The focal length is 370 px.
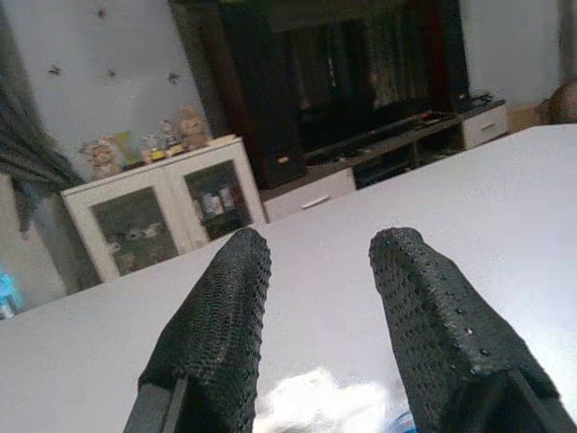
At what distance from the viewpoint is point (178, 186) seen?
50.43 inches

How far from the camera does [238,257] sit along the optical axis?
0.080 meters

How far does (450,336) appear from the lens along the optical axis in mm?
61

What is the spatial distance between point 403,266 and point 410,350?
1.8cm

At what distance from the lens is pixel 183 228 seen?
1304 mm

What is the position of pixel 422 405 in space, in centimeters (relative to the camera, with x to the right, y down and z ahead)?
(2.5, 3.6, 7.0)

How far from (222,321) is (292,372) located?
0.256 meters

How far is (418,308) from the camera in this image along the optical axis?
0.238 ft

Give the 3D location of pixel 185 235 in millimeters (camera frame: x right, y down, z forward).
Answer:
(-383, 68, 1306)

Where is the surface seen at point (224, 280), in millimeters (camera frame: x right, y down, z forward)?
(-14, 13, 72)

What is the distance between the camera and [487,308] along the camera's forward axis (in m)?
0.065

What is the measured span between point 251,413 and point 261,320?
0.018 meters

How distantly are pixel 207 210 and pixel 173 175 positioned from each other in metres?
0.183

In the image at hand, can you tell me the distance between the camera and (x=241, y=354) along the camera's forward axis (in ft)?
0.204

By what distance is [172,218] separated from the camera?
50.54 inches

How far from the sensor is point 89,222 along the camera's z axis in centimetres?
114.5

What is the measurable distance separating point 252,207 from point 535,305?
1.196m
